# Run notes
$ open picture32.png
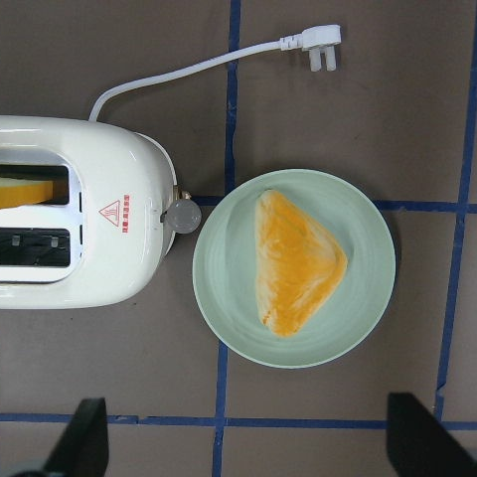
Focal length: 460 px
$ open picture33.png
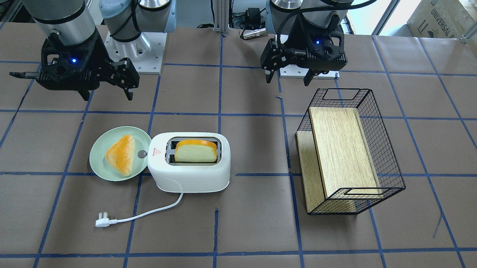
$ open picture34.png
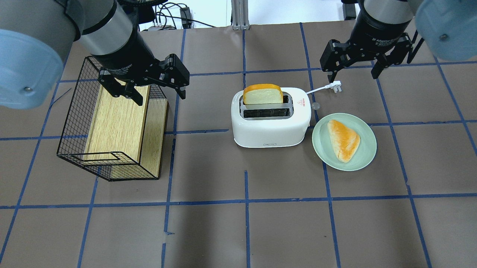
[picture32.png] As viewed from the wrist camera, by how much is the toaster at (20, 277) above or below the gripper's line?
up 1.4cm
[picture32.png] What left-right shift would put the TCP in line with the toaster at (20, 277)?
left 14.1cm
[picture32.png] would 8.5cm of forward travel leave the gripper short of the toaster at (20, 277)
yes
